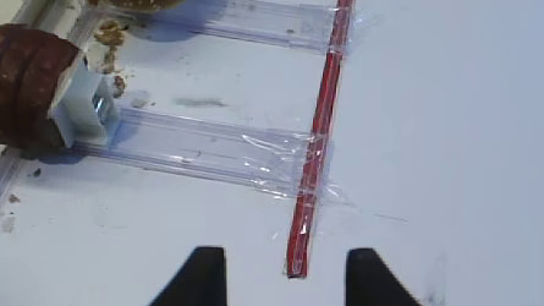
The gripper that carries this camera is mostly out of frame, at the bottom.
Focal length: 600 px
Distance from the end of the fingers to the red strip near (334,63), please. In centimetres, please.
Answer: 27.6 cm.
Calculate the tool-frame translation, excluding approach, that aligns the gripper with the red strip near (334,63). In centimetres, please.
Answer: Right 3.2 cm; down 2.8 cm.
